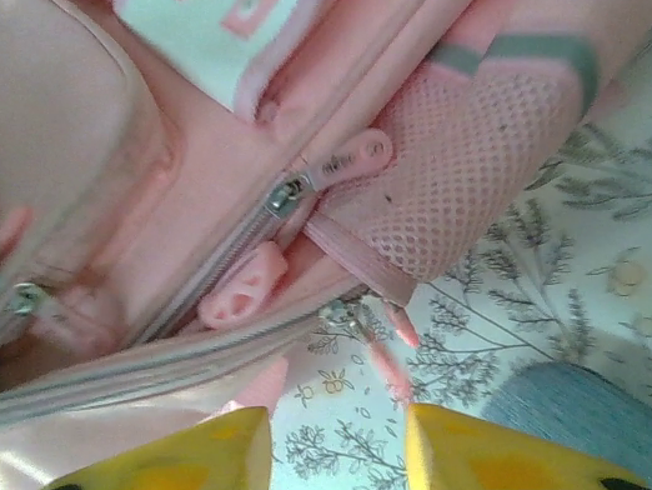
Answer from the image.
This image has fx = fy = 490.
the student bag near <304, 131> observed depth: 174 millimetres
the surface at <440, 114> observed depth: 167 millimetres
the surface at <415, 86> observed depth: 177 millimetres
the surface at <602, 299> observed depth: 183 millimetres
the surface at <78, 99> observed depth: 202 millimetres
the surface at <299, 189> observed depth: 169 millimetres
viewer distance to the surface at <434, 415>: 84 millimetres
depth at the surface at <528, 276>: 196 millimetres
